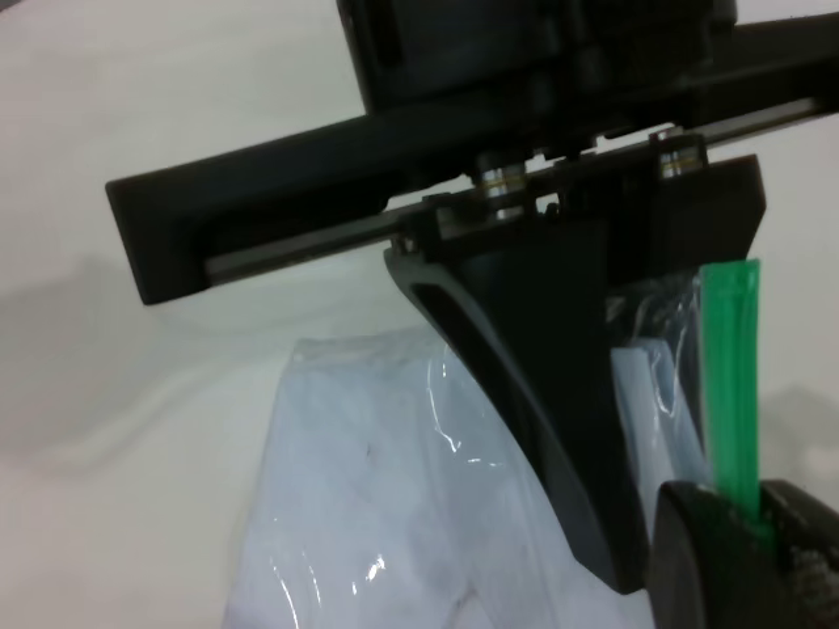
Physically, the green strip is about 34 millimeters in length.
